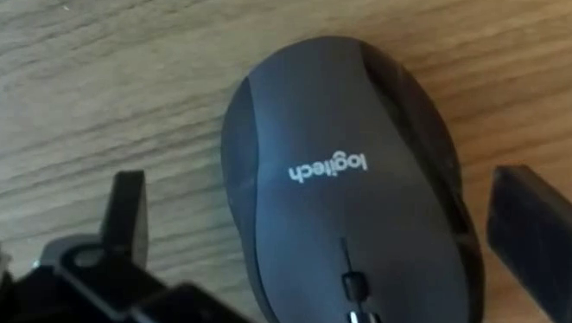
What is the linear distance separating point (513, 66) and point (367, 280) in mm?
79

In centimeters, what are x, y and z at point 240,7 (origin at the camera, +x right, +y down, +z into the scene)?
(-1.4, -4.9, 19.7)

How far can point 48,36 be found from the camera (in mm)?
204

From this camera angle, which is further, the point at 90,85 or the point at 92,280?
the point at 90,85

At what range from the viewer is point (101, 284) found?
0.105m

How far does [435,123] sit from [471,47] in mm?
32

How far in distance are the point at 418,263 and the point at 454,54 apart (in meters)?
0.066

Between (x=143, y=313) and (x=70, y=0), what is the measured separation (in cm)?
14.2

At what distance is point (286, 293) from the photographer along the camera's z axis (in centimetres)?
17.3

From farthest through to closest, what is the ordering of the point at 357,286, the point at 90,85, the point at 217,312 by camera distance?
the point at 90,85 → the point at 357,286 → the point at 217,312

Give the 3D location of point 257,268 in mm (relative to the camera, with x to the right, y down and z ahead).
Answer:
(-8, 29, 175)

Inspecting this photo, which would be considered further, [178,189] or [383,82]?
[178,189]

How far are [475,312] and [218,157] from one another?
8.9 centimetres

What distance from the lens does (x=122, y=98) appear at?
207 millimetres

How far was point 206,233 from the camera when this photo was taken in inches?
8.51

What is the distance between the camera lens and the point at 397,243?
168mm

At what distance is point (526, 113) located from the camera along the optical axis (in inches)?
7.83

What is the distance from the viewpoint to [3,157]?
0.215 meters

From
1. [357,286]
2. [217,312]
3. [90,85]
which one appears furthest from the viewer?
[90,85]

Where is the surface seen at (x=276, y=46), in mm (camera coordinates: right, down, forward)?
(-3, -36, 199)

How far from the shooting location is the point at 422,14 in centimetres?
19.4

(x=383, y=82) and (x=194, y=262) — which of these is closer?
(x=383, y=82)

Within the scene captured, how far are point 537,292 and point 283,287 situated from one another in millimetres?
60
